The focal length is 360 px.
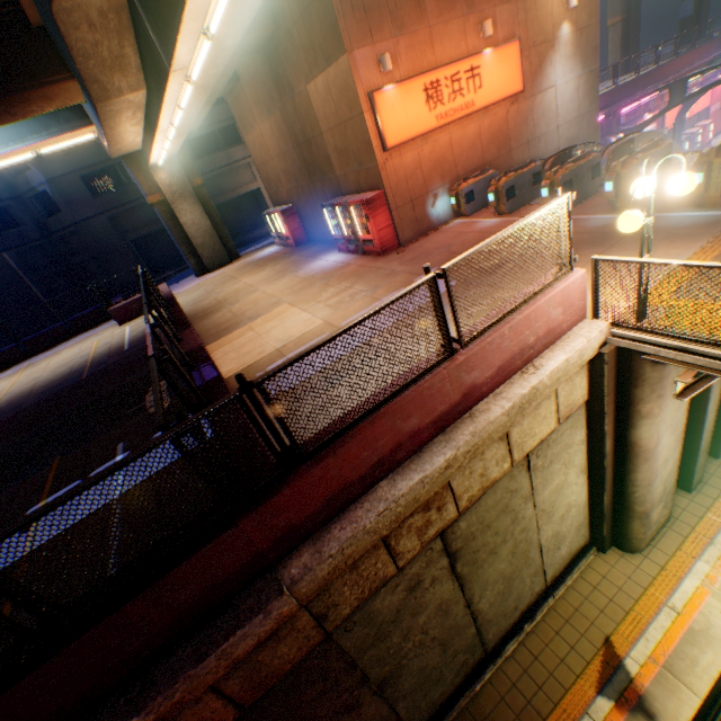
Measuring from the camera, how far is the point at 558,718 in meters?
6.75

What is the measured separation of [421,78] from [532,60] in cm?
564

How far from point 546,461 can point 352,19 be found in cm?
1253

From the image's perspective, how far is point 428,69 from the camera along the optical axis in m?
11.7

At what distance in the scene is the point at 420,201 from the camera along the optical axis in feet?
42.9

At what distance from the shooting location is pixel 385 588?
5.13 meters

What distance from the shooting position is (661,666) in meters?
6.87

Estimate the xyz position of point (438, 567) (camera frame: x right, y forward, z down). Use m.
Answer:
(1.24, 5.72, 3.28)

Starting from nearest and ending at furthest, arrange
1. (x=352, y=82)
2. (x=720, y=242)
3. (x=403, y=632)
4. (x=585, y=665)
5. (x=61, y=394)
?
1. (x=403, y=632)
2. (x=720, y=242)
3. (x=585, y=665)
4. (x=352, y=82)
5. (x=61, y=394)

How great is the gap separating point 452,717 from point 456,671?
0.96 metres

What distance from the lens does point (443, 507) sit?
521cm

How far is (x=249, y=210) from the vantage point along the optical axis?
118 feet

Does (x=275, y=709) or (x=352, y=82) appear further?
(x=352, y=82)

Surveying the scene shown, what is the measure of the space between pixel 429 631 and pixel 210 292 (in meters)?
16.8

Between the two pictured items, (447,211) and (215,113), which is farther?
(215,113)

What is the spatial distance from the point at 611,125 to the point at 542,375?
26.3 meters

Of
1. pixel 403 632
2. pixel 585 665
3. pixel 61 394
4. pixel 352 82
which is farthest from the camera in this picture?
pixel 61 394

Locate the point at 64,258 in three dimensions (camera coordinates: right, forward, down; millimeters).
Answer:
(-24033, 29297, -8286)

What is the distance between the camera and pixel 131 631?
11.5 ft

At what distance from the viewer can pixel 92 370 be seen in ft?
44.7

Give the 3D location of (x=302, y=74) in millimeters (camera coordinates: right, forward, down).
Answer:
(-2027, 12594, -9977)

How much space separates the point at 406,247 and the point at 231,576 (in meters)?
11.6

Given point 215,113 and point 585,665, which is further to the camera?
point 215,113
